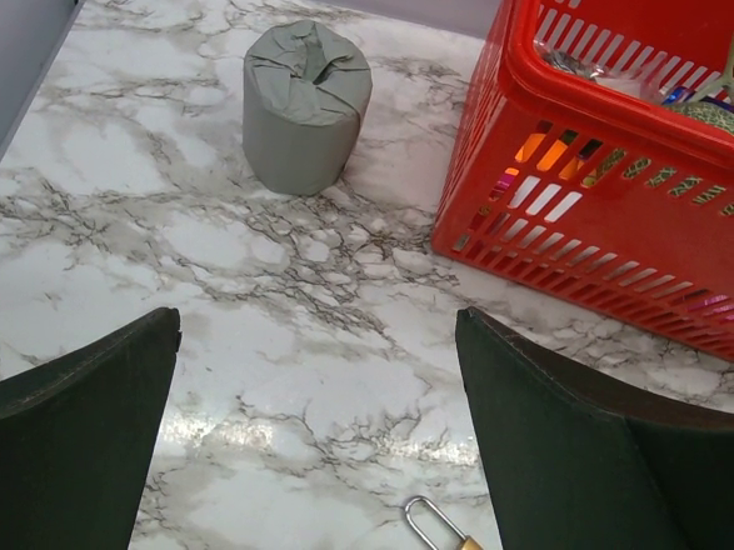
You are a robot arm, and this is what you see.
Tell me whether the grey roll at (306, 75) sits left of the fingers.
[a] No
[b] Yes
b
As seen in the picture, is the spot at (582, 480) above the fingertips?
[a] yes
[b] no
b
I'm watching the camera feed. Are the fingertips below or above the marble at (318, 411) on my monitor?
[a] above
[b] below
a
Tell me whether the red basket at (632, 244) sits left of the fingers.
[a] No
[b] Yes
a
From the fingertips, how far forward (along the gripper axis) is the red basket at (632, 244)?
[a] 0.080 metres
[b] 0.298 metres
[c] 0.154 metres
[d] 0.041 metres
c
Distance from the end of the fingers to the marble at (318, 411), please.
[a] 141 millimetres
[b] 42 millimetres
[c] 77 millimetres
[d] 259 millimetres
d
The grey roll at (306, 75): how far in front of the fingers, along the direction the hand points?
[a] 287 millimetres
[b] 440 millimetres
a
